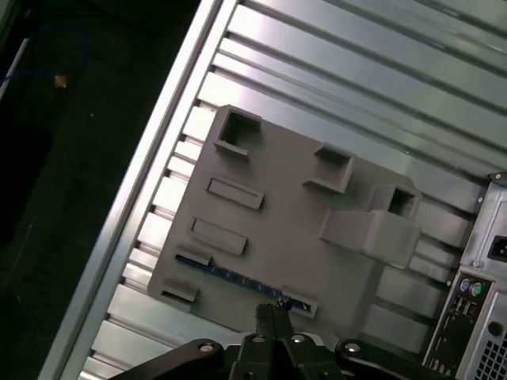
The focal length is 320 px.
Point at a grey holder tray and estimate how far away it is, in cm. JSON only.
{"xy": [283, 215], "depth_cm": 31.7}
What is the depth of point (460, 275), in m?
0.310
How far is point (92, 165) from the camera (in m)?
1.114
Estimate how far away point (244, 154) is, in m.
0.282
